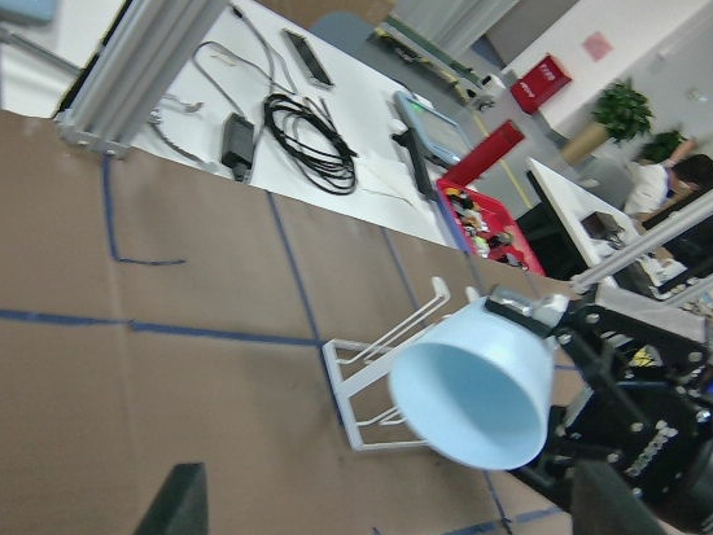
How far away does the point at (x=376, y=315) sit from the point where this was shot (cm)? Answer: 84.1 cm
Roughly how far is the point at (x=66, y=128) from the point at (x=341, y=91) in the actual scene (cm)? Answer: 87.8 cm
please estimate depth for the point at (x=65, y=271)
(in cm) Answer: 53.8 cm
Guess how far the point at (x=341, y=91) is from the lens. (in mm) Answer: 1397 mm
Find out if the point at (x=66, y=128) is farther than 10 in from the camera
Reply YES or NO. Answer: YES
